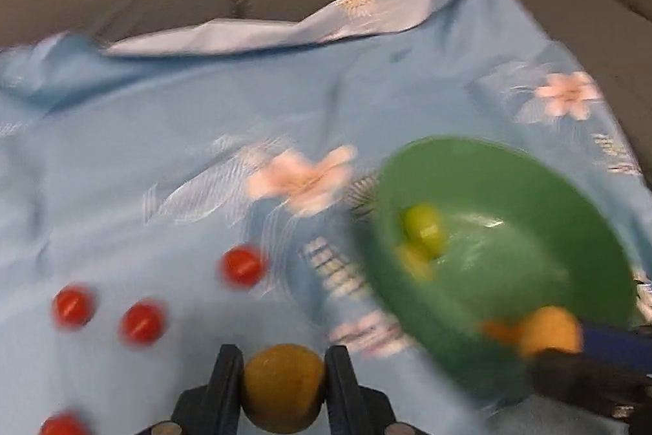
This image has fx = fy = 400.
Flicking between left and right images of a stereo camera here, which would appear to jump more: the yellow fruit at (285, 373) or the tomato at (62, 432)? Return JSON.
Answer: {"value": "the yellow fruit"}
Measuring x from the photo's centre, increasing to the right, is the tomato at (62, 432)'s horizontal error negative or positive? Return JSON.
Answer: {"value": "negative"}
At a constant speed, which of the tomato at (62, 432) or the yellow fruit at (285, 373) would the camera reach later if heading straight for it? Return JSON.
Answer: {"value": "the tomato"}
